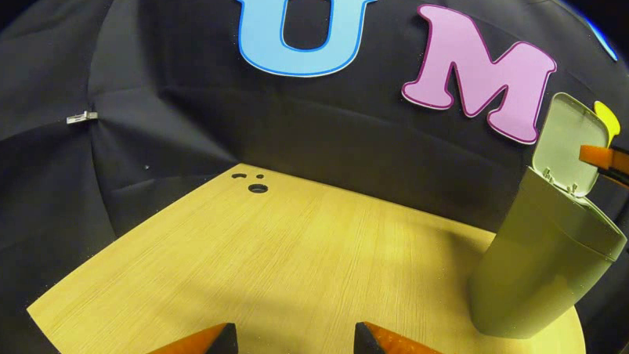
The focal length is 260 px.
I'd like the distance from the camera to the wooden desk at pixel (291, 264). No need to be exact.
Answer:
41 cm
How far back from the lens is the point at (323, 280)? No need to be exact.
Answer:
38 cm
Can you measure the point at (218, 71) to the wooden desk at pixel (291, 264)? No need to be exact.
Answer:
57 cm
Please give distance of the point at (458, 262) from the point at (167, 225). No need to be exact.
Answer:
66 cm
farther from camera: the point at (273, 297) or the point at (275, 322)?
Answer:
the point at (273, 297)
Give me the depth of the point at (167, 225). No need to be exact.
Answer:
45 cm
